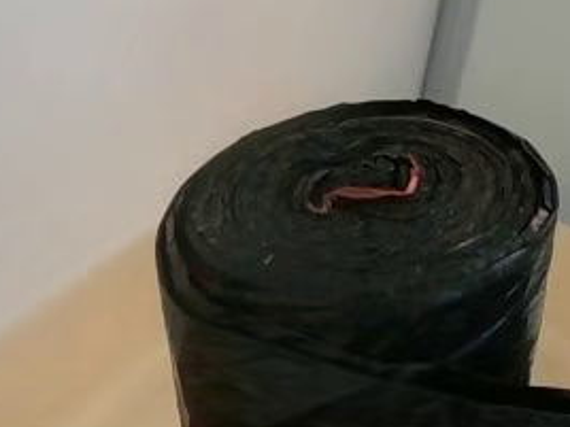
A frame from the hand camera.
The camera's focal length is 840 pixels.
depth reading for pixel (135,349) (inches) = 20
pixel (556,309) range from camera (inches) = 22
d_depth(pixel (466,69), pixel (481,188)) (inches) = 24
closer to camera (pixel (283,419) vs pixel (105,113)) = pixel (283,419)
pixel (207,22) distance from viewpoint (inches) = 18
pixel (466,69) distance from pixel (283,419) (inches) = 25
